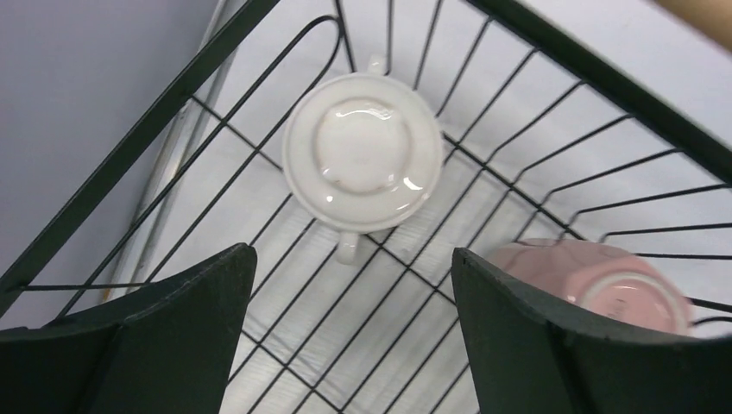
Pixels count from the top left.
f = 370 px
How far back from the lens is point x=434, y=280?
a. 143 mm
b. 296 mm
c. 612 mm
b. 296 mm

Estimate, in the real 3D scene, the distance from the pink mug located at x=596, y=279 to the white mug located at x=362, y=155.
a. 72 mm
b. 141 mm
b. 141 mm

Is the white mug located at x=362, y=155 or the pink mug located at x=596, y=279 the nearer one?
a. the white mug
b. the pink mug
b. the pink mug

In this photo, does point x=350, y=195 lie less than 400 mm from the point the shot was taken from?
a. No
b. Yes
b. Yes

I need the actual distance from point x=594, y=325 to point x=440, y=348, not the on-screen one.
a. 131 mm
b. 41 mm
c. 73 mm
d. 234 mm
d. 234 mm

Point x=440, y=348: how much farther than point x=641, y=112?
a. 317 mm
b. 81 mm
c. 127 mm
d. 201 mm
c. 127 mm

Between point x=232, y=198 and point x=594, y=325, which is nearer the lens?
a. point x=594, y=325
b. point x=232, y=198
a. point x=594, y=325

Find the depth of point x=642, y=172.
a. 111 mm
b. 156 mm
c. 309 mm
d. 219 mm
c. 309 mm

